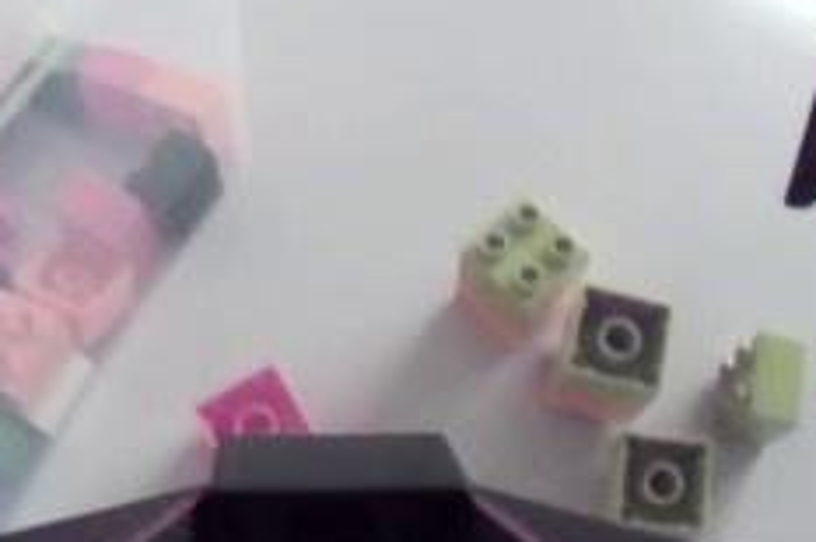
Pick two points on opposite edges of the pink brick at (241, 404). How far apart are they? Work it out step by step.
True size: about 3.2 cm
Endpoints: (197, 410), (294, 399)
Size in pixels = sqrt((294 - 197)^2 + (410 - 399)^2) = 98 px
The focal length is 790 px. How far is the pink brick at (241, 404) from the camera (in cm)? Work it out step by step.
Distance from the camera = focal length * true size / size in pixels = 790 * 3.2 / 98 = 25.8 cm
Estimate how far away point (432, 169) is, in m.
0.315
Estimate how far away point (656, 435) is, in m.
0.240
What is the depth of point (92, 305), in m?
0.261
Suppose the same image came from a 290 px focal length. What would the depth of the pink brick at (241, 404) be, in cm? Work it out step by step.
Distance from the camera = focal length * true size / size in pixels = 290 * 3.2 / 98 = 9.5 cm
